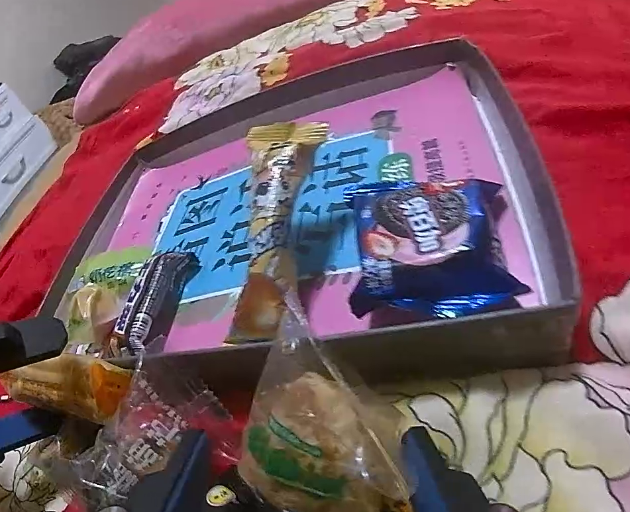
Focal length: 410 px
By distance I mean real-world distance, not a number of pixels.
I'd like to know the distance between pixel (421, 340) and pixel (293, 418). Answer: about 2 inches
I'd like to know the distance between pixel (400, 238) and pixel (584, 438). Answer: about 4 inches
I'd like to know the distance between pixel (568, 36) and pixel (163, 381). Answer: about 14 inches
How much larger is the depth of pixel (568, 36) than that of pixel (256, 416)? Answer: about 5 inches
Depth to pixel (293, 418), please. Answer: about 4 inches
Which is further off, pixel (163, 381) or pixel (584, 438)? Answer: pixel (163, 381)
